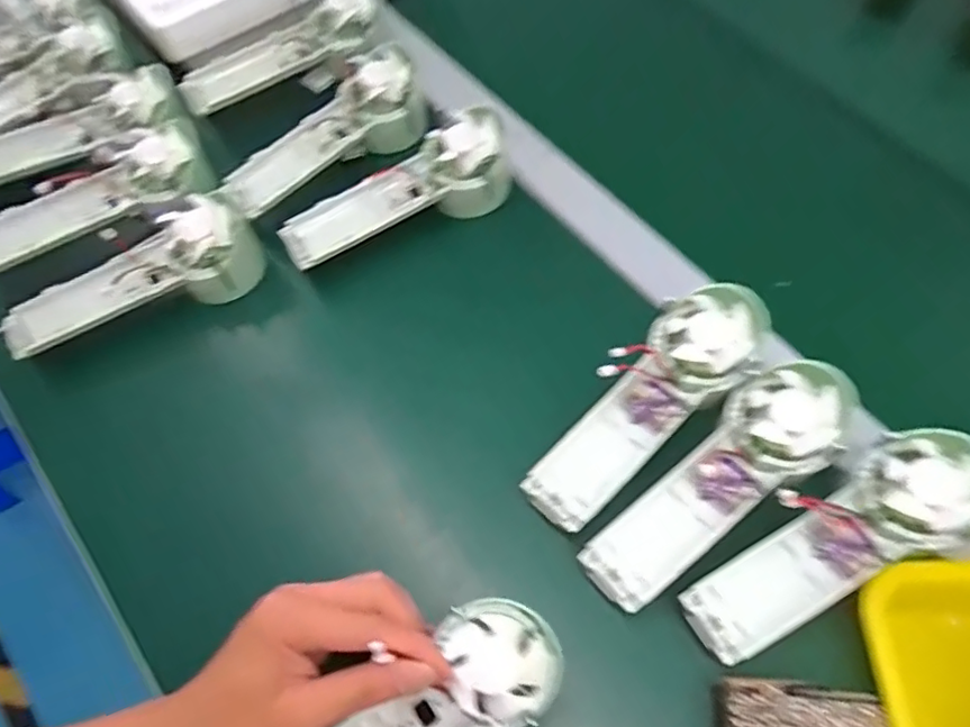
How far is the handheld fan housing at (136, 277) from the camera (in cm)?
46.0
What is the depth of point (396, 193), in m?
0.444
